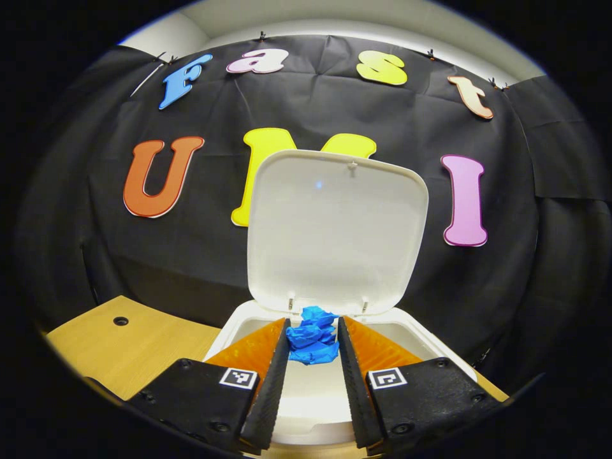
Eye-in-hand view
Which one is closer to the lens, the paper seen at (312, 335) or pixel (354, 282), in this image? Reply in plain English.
Weighing the paper seen at (312, 335) against pixel (354, 282) for camera distance, the nearer is the paper seen at (312, 335).

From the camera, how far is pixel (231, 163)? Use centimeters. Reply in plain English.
From where the picture was taken, pixel (231, 163) is about 48.8 cm away.

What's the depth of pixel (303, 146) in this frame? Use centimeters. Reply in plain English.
From the look of it, pixel (303, 146) is 48.3 cm from the camera.

